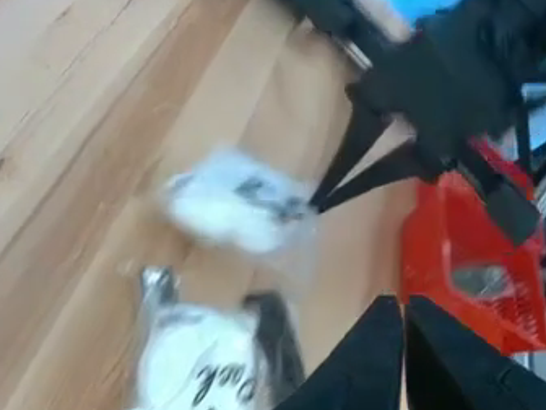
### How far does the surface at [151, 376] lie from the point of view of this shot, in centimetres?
The camera is 24.3 centimetres from the surface at [151, 376].

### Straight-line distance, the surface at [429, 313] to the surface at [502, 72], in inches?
Somewhere around 7.7 inches.

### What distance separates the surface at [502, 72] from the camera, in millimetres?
About 246 millimetres from the camera.

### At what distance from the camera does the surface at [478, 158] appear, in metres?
Approximately 0.278 metres.

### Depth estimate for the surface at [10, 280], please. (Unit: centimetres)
Somewhere near 25.4 centimetres.

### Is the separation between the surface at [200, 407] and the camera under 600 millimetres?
Yes

